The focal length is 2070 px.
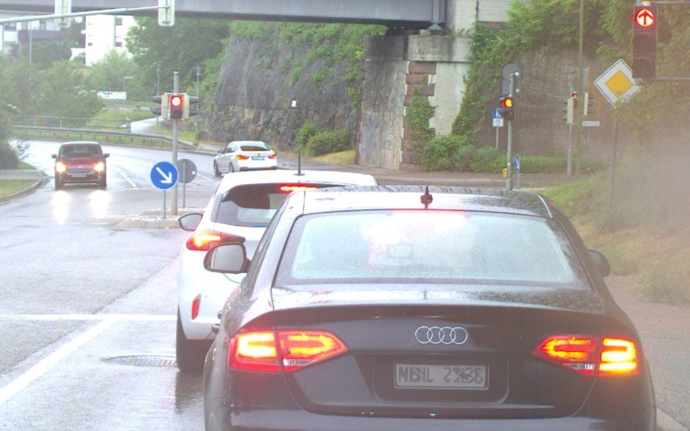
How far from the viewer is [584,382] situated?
24.4 ft

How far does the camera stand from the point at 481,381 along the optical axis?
7426 millimetres

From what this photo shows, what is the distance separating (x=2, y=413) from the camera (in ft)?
40.5

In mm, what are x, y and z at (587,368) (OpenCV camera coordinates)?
(878, 550, 7503)

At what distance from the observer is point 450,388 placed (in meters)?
7.43

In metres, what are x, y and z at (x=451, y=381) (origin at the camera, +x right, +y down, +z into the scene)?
(0.38, 0.59, 7.42)

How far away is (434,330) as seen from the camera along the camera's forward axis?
744 centimetres

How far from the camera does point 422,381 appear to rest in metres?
7.42

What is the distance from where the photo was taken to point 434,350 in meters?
7.44

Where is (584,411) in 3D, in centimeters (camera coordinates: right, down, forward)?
(85, 70, 742)

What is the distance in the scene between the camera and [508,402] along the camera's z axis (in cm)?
744

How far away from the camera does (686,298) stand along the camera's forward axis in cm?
2185
